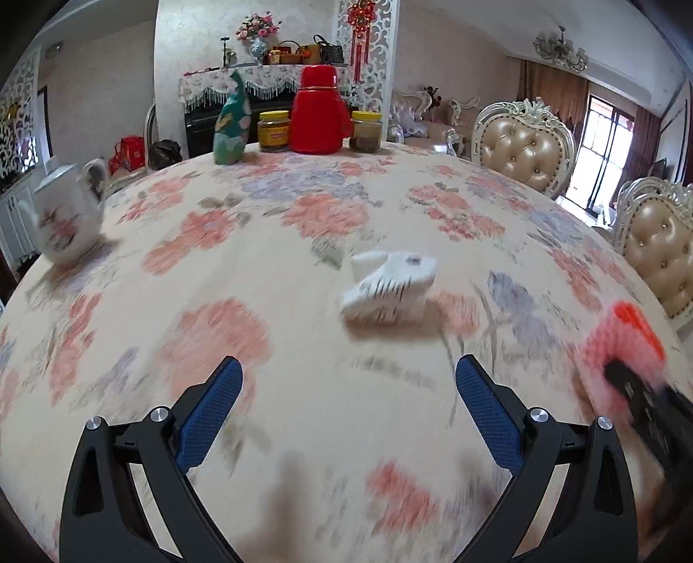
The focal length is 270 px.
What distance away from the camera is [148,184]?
46.9 cm

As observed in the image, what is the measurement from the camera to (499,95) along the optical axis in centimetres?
353.5

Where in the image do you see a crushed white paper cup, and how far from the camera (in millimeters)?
[390, 287], 190 millimeters

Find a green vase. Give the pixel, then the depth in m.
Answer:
[231,126], 0.489 m

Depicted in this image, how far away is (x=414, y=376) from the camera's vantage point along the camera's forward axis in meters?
0.181

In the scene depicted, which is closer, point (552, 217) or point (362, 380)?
point (362, 380)

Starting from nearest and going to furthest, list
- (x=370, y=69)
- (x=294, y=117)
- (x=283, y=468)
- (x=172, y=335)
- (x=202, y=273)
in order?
(x=283, y=468), (x=172, y=335), (x=202, y=273), (x=294, y=117), (x=370, y=69)

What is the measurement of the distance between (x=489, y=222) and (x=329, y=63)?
2526 mm

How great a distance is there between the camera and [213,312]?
21.2 cm

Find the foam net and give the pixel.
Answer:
(624, 341)

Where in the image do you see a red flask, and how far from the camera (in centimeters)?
[318, 113], 54.2 centimeters

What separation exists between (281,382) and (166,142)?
2446 mm

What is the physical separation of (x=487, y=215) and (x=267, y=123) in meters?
0.564

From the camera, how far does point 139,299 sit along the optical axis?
0.212m

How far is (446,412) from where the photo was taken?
15.8 centimetres

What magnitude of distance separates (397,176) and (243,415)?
50.6 cm

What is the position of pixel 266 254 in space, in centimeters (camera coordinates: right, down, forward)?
(-9.0, -3.5, 27.9)

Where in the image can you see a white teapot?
[65, 216]

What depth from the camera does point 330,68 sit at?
1.609 feet

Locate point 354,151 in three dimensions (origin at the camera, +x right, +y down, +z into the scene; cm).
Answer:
(1.4, -36.0, 64.9)

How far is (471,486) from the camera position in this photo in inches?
4.60

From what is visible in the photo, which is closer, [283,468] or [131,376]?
[283,468]
